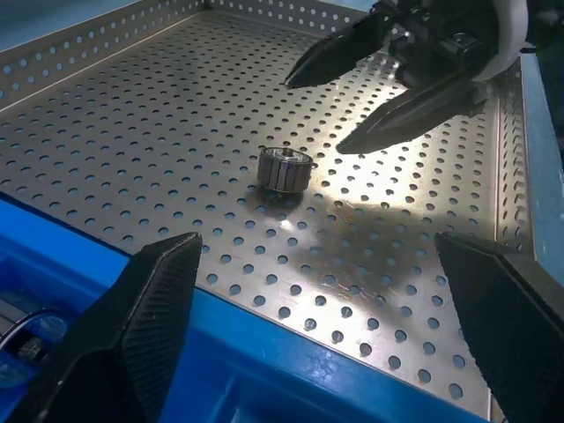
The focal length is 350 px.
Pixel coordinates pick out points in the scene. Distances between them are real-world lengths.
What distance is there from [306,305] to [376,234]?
0.238 ft

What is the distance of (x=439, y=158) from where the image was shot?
0.291 meters

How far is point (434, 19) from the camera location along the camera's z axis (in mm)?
179

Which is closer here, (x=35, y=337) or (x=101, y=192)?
(x=35, y=337)

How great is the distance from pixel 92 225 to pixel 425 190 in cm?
23.4

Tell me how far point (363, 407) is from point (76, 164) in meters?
0.251

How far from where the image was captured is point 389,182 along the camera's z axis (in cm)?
26.4

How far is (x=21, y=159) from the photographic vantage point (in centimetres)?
25.2

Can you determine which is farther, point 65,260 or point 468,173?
point 468,173

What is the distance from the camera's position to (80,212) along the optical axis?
22.1 cm

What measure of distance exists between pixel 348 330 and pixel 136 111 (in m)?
0.257

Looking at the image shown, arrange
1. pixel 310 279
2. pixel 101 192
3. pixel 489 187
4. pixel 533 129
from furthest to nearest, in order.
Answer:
pixel 533 129 > pixel 489 187 > pixel 101 192 > pixel 310 279

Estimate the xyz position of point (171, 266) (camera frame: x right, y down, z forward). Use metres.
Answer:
(-0.026, 0.012, 0.079)

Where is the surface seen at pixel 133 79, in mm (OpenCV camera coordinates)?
(-150, -135, 340)

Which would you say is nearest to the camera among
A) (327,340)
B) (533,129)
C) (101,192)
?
(327,340)

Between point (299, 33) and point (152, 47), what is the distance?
0.611 feet

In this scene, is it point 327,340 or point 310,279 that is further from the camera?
point 310,279

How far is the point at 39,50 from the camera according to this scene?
301 mm

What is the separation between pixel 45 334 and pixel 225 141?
0.186 meters

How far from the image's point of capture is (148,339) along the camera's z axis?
0.218ft

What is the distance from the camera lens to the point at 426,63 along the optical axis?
7.68 inches

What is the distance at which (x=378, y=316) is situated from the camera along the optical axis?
187mm

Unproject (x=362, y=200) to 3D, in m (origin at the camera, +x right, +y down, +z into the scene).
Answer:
(0.057, -0.010, 0.249)
